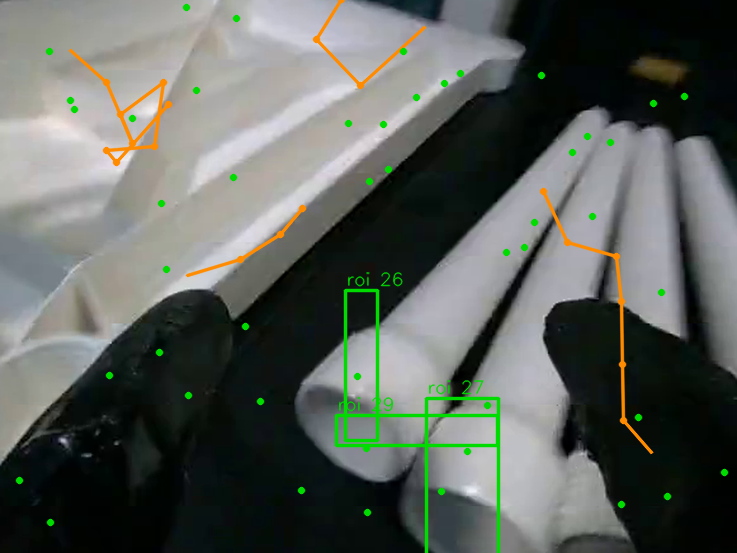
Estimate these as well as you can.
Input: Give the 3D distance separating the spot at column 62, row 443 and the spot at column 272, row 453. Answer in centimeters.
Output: about 15.0 centimeters
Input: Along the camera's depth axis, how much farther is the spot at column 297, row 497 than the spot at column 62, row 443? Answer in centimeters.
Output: about 13.1 centimeters
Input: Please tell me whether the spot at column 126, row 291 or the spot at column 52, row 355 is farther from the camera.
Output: the spot at column 126, row 291
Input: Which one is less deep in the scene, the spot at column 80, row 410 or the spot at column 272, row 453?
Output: the spot at column 80, row 410
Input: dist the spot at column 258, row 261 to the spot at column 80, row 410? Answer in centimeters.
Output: about 18.5 centimeters
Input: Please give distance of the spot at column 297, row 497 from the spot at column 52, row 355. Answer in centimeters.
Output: about 10.3 centimeters
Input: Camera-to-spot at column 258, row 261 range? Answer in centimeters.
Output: about 24.6 centimeters
